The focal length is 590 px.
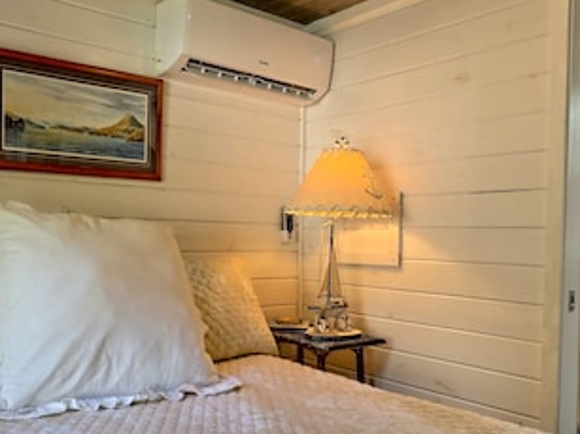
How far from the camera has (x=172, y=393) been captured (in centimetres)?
148

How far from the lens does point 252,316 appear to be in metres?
2.10

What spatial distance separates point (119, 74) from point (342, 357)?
152cm

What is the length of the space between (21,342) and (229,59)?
1.45 m

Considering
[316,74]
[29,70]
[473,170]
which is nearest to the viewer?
[29,70]

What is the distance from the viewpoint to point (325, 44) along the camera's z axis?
2749mm

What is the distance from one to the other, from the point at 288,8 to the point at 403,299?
1356 mm

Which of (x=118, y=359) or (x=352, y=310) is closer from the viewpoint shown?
(x=118, y=359)

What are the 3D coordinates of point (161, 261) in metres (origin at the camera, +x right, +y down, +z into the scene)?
(-0.37, 0.13, 1.64)

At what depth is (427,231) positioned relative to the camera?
2389 millimetres

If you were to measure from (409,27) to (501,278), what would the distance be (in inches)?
41.8

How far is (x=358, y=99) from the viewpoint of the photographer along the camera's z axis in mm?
2679

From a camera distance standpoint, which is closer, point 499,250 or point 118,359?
point 118,359

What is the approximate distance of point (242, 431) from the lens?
1.27m

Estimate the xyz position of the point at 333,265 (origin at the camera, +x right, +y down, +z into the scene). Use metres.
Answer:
(0.17, 0.20, 2.47)

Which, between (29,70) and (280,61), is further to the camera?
(280,61)

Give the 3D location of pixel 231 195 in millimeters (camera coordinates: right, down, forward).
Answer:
(-264, -91, 2557)

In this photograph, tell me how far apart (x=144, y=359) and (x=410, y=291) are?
1283mm

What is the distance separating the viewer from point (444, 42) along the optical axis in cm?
240

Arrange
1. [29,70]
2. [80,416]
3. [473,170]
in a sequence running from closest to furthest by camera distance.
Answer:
1. [80,416]
2. [29,70]
3. [473,170]

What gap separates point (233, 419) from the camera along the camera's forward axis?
1.35m

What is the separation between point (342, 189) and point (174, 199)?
0.66 meters

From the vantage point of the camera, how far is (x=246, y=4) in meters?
2.61
